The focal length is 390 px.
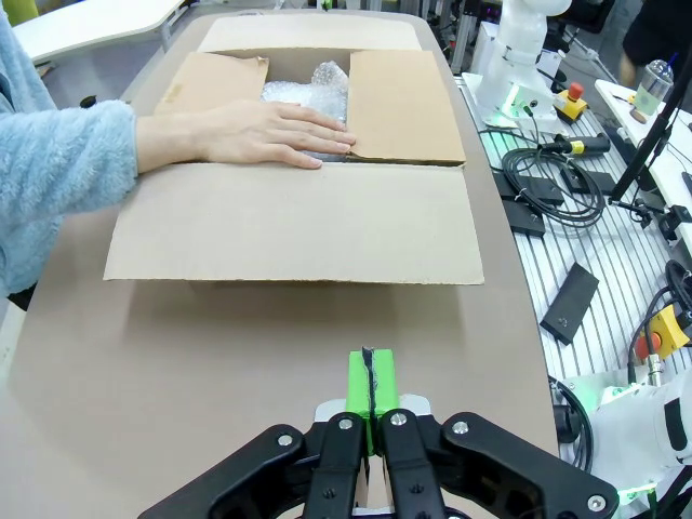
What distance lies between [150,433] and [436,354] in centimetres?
28.6

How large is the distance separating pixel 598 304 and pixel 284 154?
571mm

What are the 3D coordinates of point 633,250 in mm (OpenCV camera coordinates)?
(597, -29, 653)

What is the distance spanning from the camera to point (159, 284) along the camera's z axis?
1.308 feet

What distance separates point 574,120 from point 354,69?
73.5 cm

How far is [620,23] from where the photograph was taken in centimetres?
273.8

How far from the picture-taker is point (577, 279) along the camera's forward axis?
0.588 metres

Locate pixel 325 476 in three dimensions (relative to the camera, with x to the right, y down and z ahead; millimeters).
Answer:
(-4, 50, 83)

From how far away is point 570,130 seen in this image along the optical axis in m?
0.857

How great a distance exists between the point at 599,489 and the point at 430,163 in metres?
0.358

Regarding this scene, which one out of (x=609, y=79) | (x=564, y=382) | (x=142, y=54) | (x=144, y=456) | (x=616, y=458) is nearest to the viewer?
(x=144, y=456)

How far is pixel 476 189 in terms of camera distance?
500 millimetres

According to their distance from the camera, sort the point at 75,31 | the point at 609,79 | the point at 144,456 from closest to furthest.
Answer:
the point at 144,456
the point at 75,31
the point at 609,79

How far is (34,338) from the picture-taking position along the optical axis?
0.347 meters

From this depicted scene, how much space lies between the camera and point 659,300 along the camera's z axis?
58.2 cm

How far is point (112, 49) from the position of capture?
2683 millimetres

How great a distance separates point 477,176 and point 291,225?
1.021 feet

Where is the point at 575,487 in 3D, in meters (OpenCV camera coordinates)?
(0.052, 0.050, 0.066)

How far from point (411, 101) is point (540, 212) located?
0.383 metres

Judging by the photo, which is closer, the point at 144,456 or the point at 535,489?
the point at 535,489

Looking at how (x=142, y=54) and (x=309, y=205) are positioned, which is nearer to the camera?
(x=309, y=205)

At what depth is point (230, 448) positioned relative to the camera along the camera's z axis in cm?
31.3

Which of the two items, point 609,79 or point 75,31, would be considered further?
point 609,79
